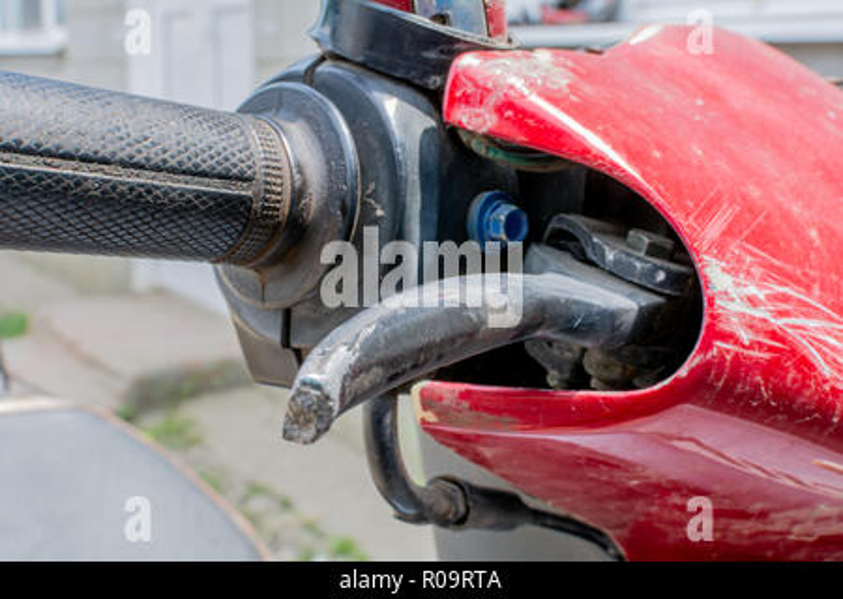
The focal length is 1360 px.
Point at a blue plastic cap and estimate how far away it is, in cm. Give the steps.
Position in the image: (497, 219)
Endpoints: (469, 210), (529, 231)
Span in pixels = √((529 − 469)² + (231 − 210)²) = 64 px
Physical span ≈ 1.4 cm
Depth = focal length × physical span ÷ span in pixels = 1360 × 1.4 ÷ 64 = 29.7 cm
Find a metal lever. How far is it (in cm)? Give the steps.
Position in the image: (448, 337)
Endpoints: (295, 386), (639, 304)
Span in pixels = √((639 − 295)² + (386 − 304)²) = 354 px
Physical span ≈ 7.0 cm
Depth = focal length × physical span ÷ span in pixels = 1360 × 7.0 ÷ 354 = 26.9 cm
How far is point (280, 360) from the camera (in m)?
0.330
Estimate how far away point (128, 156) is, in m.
0.277
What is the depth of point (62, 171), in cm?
26.9
